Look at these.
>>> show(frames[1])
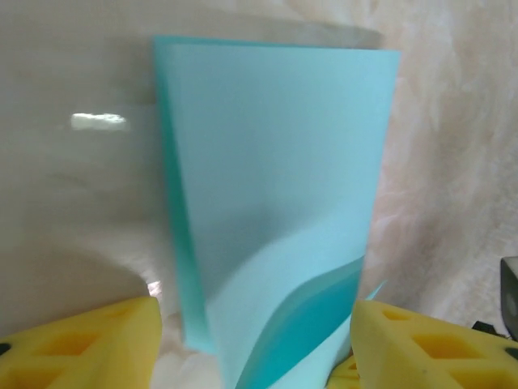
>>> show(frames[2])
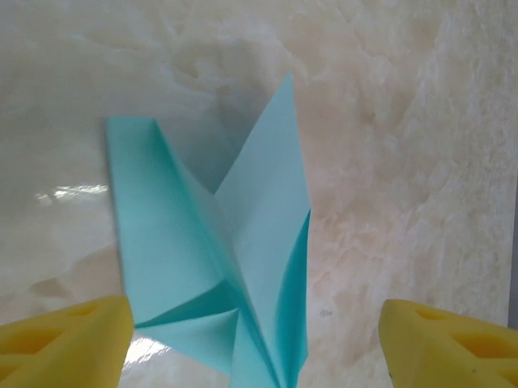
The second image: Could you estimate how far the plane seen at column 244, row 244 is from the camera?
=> Roughly 179mm
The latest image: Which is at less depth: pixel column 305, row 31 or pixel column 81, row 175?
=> Pixel column 81, row 175
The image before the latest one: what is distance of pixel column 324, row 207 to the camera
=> Roughly 132mm
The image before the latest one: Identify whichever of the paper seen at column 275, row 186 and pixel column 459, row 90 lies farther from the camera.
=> Pixel column 459, row 90
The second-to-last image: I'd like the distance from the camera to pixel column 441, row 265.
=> Roughly 233mm
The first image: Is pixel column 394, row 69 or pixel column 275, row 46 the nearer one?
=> Pixel column 275, row 46
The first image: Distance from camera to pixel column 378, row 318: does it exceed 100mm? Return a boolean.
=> False
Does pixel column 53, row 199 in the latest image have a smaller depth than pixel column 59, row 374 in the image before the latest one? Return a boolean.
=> False
